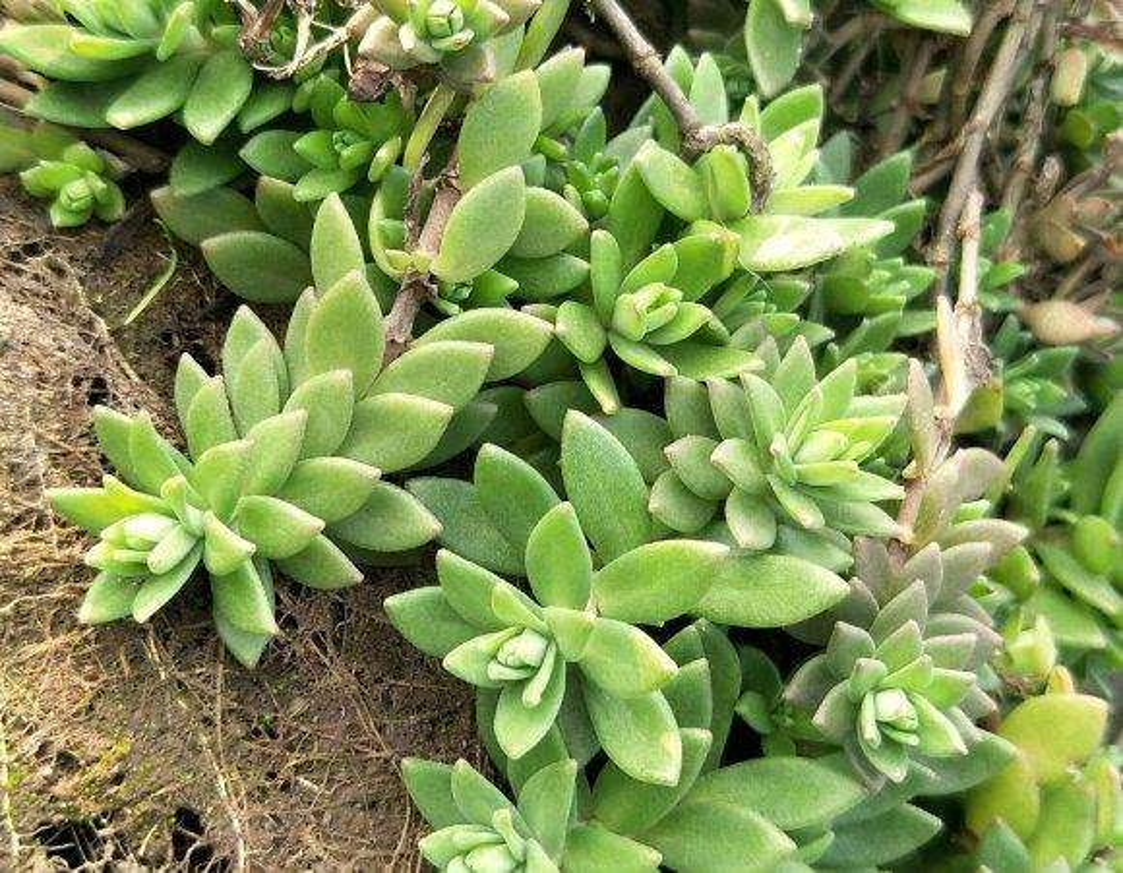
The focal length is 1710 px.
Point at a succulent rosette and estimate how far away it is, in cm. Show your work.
Location: (779, 457)
Endpoints: (667, 455), (899, 486)
Span in the image = √((899 - 667)² + (486 - 455)²) = 234 px
True span ≈ 4.6 cm
Depth = focal length · true span / span in the image = 1710 · 4.6 / 234 = 33.6 cm
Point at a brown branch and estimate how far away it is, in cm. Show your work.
Location: (953, 364)
Endpoints: (899, 562), (980, 194)
Span in the image = √((980 - 899)² + (562 - 194)²) = 377 px
True span ≈ 8.7 cm
Depth = focal length · true span / span in the image = 1710 · 8.7 / 377 = 39.5 cm
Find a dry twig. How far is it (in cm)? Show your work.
Location: (428, 246)
Endpoints: (390, 361), (454, 157)
Span in the image = √((454 - 390)² + (361 - 157)²) = 214 px
True span ≈ 4.3 cm
Depth = focal length · true span / span in the image = 1710 · 4.3 / 214 = 34.4 cm
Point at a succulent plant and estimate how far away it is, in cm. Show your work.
Location: (285, 455)
Endpoints: (84, 606), (514, 312)
Span in the image = √((514 - 84)² + (606 - 312)²) = 521 px
True span ≈ 10.0 cm
Depth = focal length · true span / span in the image = 1710 · 10.0 / 521 = 32.8 cm
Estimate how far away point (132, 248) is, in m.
0.374
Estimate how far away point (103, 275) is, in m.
0.369
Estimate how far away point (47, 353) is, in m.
0.349
